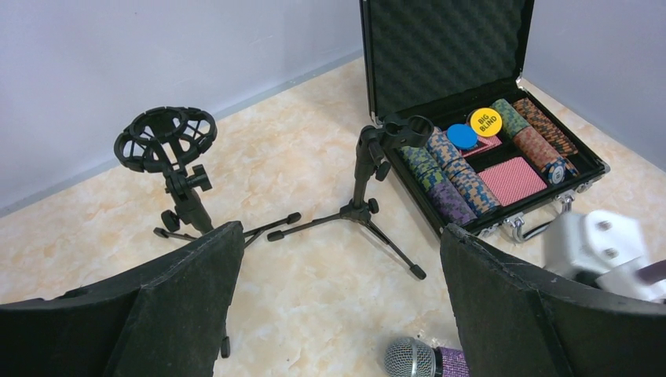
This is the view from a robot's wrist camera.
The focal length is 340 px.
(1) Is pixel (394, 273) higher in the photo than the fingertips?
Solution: No.
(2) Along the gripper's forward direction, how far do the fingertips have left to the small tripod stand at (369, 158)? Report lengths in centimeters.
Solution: 16.1 centimeters.
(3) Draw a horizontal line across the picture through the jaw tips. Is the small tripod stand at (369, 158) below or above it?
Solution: Above.
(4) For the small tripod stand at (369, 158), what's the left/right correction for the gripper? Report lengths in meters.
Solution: Right by 0.031 meters.
